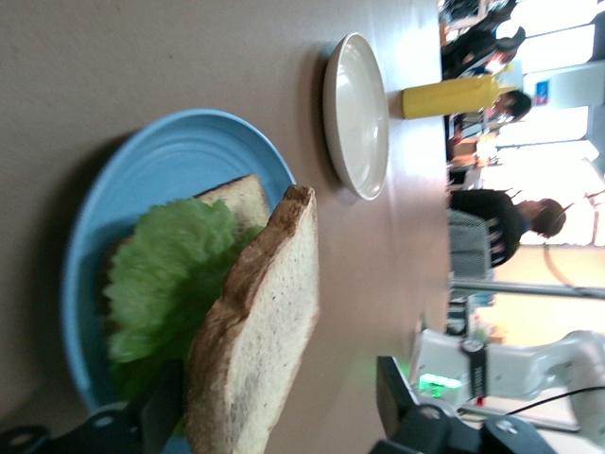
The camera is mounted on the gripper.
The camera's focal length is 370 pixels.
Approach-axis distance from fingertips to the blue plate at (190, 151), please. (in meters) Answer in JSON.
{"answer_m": 0.07}
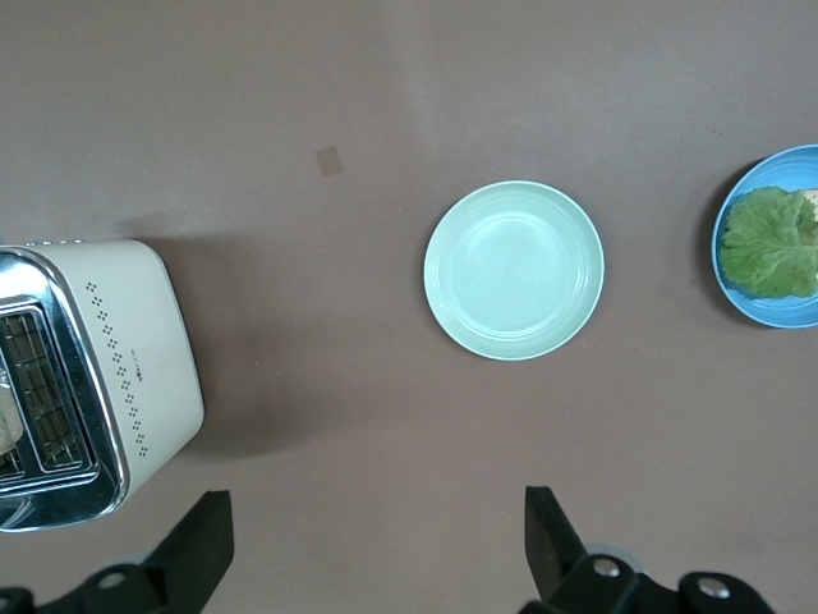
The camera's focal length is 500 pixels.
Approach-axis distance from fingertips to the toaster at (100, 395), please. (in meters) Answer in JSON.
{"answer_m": 0.25}
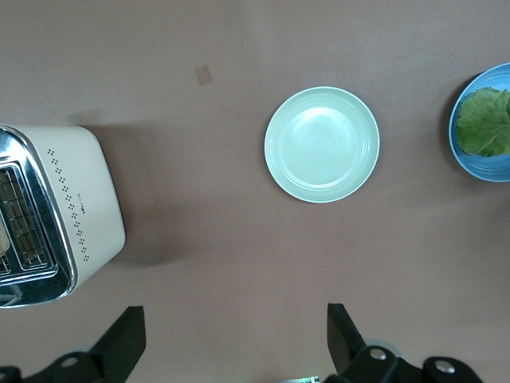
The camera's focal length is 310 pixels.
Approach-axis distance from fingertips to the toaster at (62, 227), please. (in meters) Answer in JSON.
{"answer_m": 0.25}
